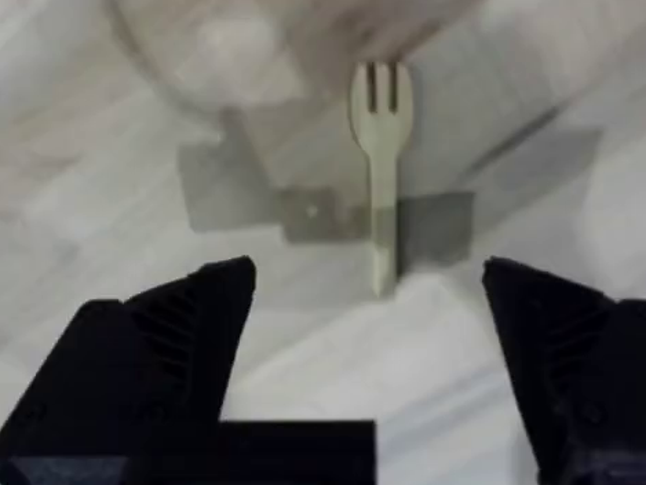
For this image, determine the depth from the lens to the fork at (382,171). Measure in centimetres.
~22cm.
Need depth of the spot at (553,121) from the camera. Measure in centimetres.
~21cm.
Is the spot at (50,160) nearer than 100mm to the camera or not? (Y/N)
N.
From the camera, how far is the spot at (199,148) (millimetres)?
~221mm.
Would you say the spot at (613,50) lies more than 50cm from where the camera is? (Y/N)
N.
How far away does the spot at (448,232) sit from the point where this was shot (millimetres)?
~241mm.
